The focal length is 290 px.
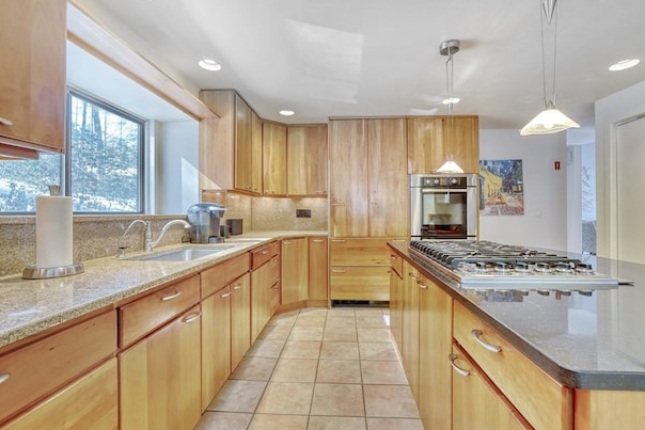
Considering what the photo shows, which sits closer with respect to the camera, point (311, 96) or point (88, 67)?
point (88, 67)

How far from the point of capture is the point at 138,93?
2128mm

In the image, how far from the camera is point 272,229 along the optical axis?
13.6 feet

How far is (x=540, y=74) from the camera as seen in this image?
7.99 feet

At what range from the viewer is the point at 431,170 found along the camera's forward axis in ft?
11.5

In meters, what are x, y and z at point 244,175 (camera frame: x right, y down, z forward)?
(-0.81, -0.41, 3.04)

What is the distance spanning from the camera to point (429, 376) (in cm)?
135

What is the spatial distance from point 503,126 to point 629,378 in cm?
434

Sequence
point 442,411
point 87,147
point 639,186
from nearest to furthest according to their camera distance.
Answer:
point 442,411 < point 87,147 < point 639,186

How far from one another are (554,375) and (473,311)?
0.31 m

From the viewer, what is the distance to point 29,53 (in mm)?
921

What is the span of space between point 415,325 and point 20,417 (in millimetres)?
1524

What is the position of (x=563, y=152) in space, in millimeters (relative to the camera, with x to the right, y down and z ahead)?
(3421, -895, 4101)

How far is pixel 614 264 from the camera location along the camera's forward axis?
4.61 ft

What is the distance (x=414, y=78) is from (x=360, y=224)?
168cm

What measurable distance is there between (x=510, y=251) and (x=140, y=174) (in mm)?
2824

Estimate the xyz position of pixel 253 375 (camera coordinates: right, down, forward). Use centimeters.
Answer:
(-48, 112, 206)

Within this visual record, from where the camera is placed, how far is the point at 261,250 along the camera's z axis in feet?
8.40

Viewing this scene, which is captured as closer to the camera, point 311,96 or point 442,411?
point 442,411

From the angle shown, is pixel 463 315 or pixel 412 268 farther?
pixel 412 268

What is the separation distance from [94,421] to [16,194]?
4.36 feet

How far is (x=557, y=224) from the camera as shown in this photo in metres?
4.10

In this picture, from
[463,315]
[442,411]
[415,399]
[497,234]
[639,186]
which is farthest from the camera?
[497,234]
